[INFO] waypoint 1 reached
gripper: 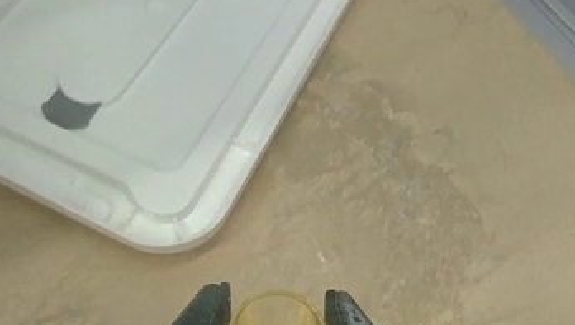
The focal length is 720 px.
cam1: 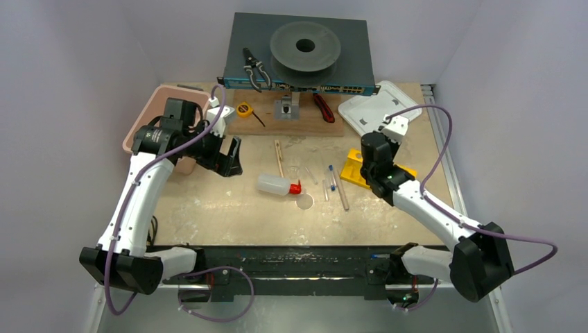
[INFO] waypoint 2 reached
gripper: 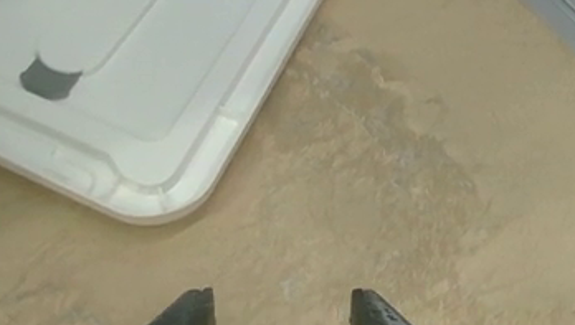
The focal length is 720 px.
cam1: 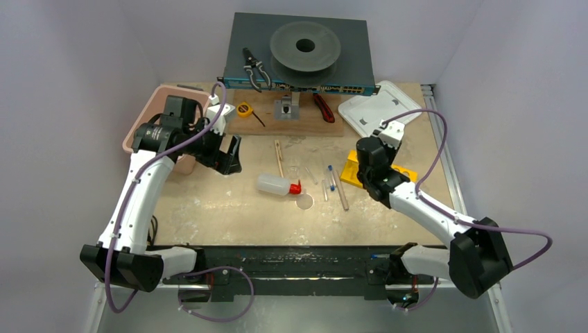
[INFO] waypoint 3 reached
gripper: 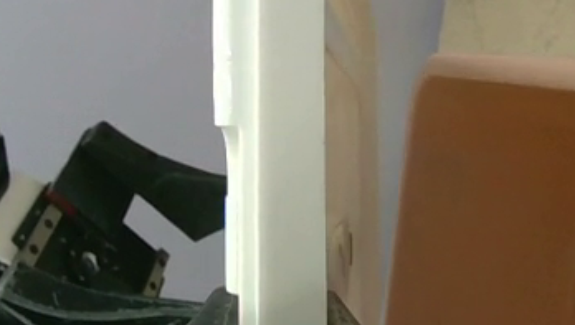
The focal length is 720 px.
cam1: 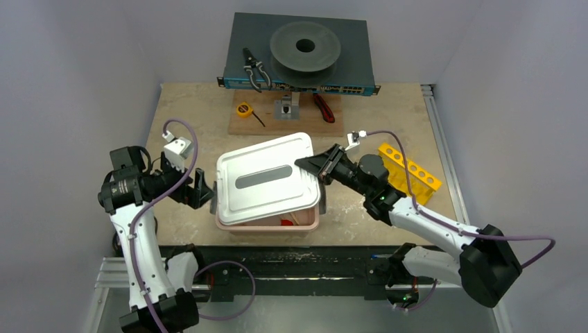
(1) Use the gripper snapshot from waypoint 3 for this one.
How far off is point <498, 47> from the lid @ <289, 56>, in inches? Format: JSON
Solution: {"value_in": 21.1}
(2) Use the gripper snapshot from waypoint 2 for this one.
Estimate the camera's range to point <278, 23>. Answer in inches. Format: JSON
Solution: {"value_in": 15.9}
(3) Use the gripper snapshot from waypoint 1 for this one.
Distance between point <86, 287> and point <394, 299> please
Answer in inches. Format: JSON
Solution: {"value_in": 5.9}
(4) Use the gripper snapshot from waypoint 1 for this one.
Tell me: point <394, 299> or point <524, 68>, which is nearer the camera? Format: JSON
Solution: {"value": "point <394, 299>"}
